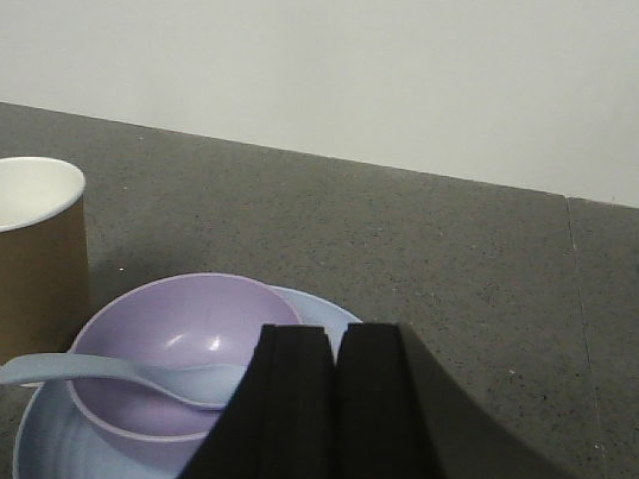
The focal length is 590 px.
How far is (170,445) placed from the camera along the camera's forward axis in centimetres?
29.6

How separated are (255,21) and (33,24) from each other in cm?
29.5

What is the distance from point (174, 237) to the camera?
554mm

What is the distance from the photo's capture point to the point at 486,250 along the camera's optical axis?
1.805 ft

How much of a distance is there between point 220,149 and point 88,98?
20.0 centimetres

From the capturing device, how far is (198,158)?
27.13 inches

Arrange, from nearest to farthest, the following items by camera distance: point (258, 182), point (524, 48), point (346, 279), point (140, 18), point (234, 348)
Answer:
point (234, 348) → point (346, 279) → point (524, 48) → point (258, 182) → point (140, 18)

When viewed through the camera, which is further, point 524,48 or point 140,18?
point 140,18

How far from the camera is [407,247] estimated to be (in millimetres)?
549

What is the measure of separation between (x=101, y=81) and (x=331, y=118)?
302 mm

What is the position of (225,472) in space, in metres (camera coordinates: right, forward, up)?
(-0.011, 0.075, -0.029)

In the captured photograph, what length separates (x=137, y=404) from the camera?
37.2cm

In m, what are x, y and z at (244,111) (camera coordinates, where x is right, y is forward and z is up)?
(-0.091, 0.714, 0.155)

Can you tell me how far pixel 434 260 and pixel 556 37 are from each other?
0.25 m

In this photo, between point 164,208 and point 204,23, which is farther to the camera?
point 204,23

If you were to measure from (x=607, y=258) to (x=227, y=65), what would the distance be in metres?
0.46

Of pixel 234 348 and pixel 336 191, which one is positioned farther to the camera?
pixel 336 191

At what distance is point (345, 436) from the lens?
0.09 meters

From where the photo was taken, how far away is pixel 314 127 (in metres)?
0.70

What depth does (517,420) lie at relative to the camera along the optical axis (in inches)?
15.28

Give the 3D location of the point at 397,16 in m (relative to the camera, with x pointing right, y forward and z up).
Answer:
(0.081, 0.602, 0.231)

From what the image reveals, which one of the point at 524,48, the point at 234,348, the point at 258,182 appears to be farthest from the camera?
the point at 258,182

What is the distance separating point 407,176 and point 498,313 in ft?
0.78
